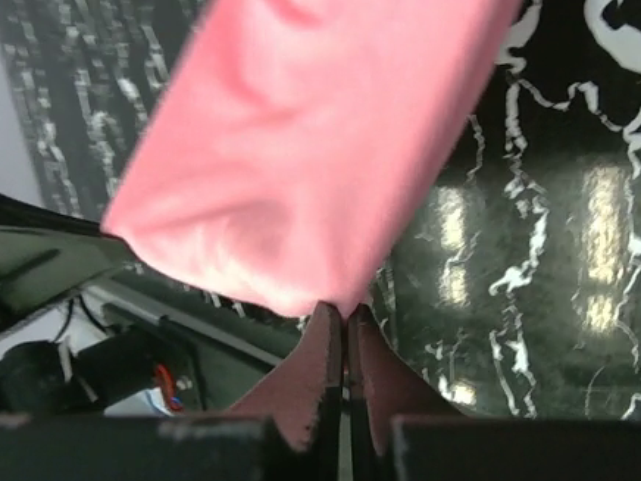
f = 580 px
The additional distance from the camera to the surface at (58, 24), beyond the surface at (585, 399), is 11.9 inches.
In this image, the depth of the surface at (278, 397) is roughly 3.4 inches.
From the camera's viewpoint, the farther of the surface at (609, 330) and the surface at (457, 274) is the surface at (457, 274).
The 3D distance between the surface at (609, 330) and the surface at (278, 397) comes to 7.3 inches.
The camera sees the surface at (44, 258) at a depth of 11.5 inches.
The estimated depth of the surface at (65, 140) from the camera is 24.5 inches.
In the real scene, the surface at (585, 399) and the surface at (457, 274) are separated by 3.1 inches, point to point.
